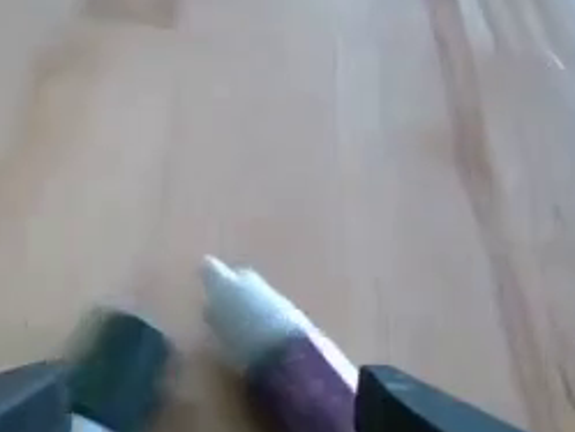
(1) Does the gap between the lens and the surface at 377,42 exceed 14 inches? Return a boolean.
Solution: False
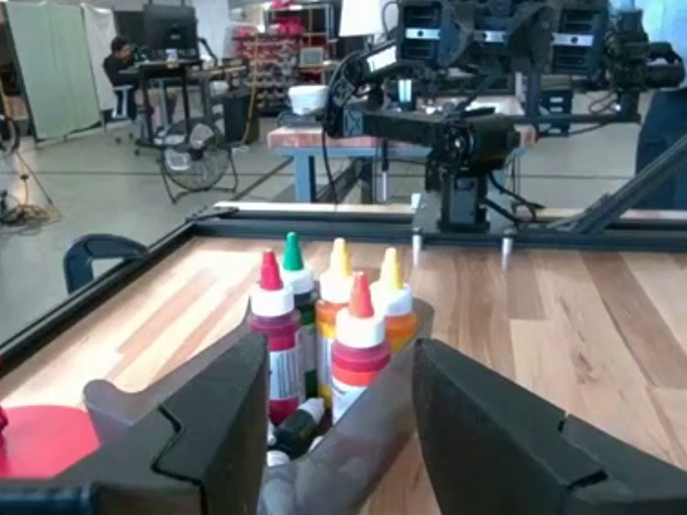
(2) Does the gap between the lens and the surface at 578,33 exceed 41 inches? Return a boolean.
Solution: False
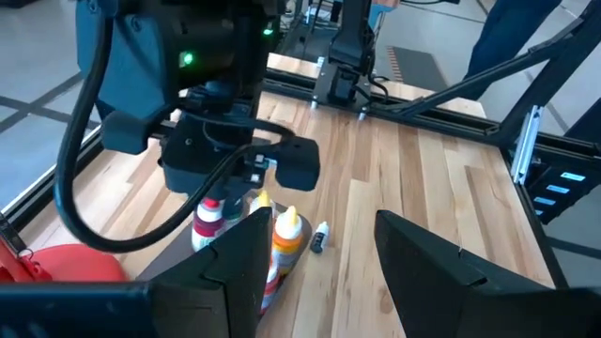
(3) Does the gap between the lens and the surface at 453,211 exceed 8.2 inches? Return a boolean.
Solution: True
